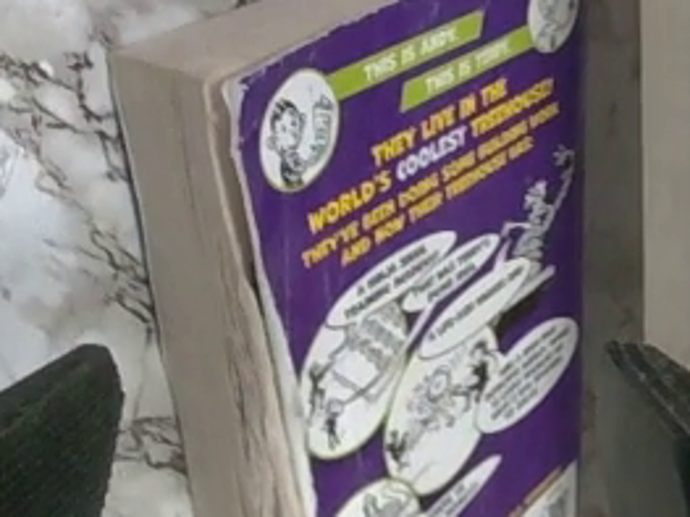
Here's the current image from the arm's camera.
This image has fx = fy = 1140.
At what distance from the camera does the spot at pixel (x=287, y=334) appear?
225 mm.
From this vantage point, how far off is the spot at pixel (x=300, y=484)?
239 mm.
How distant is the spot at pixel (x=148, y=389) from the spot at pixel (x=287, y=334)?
38 mm.
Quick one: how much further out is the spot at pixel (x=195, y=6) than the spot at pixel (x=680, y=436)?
116 mm.
